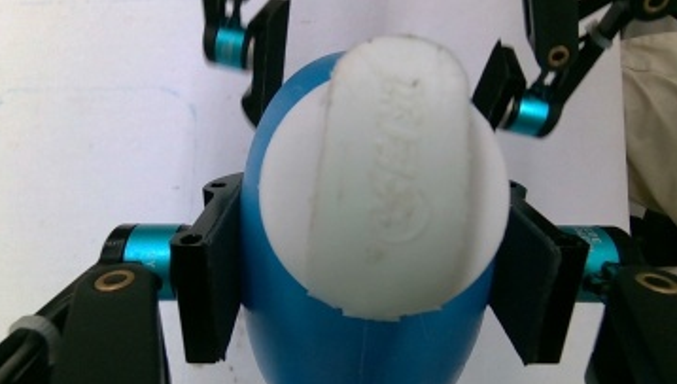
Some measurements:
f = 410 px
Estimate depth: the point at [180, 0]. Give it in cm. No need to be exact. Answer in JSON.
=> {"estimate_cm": 31}
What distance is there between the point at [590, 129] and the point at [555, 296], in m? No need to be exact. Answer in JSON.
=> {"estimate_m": 0.25}
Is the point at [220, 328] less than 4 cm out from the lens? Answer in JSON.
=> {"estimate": false}
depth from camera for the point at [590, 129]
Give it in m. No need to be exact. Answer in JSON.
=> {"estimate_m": 0.28}
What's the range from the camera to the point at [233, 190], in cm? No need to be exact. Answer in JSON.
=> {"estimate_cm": 10}
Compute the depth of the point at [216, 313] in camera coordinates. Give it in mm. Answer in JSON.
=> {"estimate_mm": 79}
